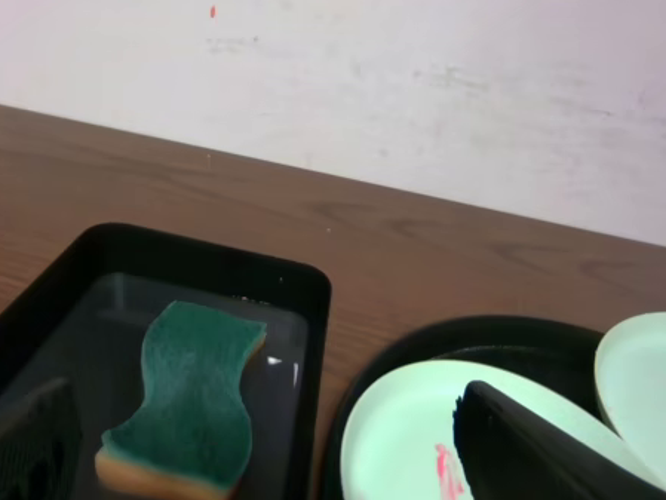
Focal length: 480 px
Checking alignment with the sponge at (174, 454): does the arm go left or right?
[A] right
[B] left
B

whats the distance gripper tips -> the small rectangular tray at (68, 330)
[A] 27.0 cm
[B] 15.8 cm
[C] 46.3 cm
A

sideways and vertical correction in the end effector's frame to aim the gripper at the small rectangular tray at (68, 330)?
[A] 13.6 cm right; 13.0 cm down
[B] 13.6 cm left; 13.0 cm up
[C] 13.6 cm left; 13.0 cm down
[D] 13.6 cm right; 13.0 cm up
C

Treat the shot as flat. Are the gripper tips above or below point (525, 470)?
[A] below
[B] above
B

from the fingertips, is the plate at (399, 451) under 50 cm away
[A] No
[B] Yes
B

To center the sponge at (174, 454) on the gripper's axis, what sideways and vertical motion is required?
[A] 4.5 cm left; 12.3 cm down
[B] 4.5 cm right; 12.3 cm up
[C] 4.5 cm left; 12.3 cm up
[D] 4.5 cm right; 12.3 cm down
A

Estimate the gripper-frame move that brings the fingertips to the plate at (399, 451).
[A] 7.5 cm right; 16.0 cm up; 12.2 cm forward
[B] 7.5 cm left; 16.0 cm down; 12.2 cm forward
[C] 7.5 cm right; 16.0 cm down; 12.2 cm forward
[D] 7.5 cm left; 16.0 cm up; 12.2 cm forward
C

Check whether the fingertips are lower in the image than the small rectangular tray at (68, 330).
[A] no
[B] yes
B

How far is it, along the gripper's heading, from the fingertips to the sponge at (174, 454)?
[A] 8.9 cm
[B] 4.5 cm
A

